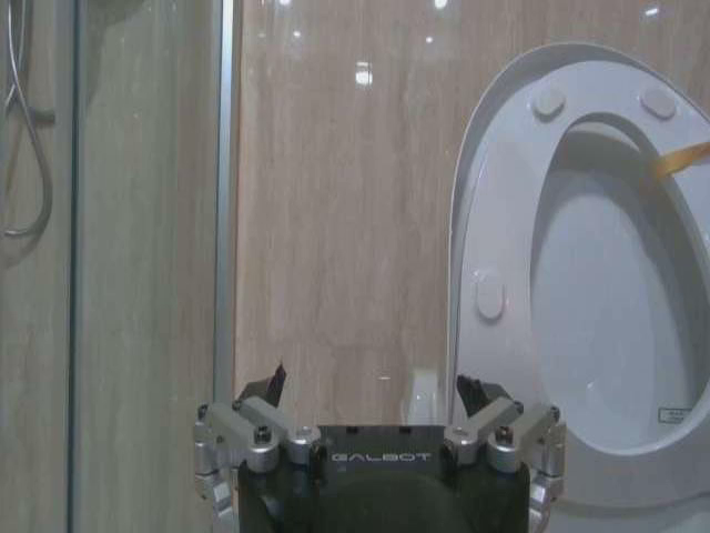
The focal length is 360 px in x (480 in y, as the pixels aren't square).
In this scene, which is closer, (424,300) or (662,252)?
(662,252)

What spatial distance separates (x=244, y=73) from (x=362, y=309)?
1.509ft

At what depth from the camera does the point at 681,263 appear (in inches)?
16.26

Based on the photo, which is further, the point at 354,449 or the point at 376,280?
the point at 376,280

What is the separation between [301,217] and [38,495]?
2.346ft

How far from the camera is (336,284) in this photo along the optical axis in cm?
75.2

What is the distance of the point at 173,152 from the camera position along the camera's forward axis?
716mm

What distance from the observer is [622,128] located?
408 millimetres

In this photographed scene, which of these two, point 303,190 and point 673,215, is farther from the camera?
point 303,190

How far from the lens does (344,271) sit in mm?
750

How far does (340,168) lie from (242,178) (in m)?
0.211

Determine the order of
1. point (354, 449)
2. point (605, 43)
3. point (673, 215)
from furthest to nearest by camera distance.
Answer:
point (605, 43), point (673, 215), point (354, 449)

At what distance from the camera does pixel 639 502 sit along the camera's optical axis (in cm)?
38.0

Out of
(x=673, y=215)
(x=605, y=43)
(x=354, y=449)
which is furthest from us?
(x=605, y=43)

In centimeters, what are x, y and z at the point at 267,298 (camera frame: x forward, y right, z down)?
(76.4, -19.0, 3.4)

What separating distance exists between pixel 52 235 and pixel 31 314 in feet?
0.462

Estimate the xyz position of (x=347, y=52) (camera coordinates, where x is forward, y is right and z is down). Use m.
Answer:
(0.752, -0.019, -0.355)

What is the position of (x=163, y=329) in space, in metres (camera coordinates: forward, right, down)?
(0.687, -0.372, 0.075)

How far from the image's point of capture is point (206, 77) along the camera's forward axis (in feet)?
2.441

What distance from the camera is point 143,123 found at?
766 millimetres

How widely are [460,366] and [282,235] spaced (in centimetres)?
48.9

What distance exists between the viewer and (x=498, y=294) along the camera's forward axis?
376 millimetres

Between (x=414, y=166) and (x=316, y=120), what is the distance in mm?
219
